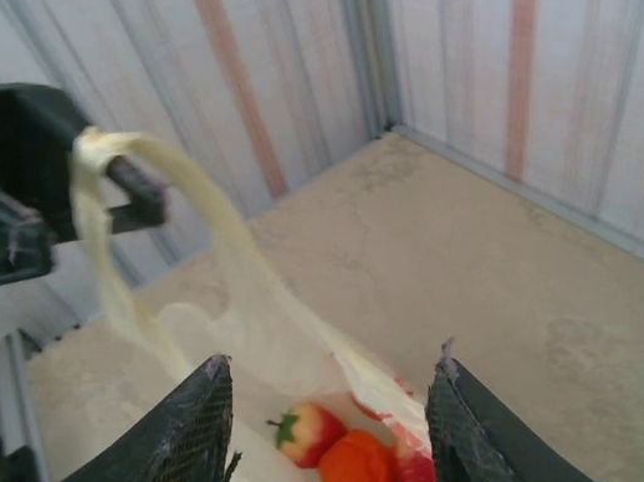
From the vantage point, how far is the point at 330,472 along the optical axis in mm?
436

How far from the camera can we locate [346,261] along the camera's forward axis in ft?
2.319

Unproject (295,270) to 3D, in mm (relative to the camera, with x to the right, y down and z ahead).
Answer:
(-39, 42, 718)

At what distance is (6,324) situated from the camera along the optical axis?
2.465ft

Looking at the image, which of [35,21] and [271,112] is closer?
[35,21]

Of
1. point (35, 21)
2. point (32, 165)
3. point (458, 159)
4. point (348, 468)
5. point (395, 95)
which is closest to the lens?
point (32, 165)

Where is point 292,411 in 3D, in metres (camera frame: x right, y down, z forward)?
(-0.029, 0.168, 0.491)

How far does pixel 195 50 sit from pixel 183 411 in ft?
2.351

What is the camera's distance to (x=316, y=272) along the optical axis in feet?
2.311

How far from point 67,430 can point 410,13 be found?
2.497 feet

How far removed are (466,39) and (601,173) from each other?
263 millimetres

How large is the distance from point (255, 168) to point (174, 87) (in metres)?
0.206

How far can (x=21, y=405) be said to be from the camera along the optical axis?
26.00 inches

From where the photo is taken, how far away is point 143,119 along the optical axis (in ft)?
2.335

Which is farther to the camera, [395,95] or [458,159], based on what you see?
[395,95]

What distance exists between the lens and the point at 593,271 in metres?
0.599

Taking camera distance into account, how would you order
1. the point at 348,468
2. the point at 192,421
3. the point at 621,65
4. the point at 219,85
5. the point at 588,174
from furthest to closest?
the point at 219,85 → the point at 588,174 → the point at 621,65 → the point at 348,468 → the point at 192,421

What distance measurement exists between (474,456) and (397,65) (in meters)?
0.859

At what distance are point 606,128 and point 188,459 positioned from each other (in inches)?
25.64

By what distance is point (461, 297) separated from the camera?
617 mm

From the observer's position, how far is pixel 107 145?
0.583ft

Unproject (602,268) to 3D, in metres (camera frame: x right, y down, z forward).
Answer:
(0.347, 0.034, 0.599)

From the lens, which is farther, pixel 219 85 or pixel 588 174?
pixel 219 85
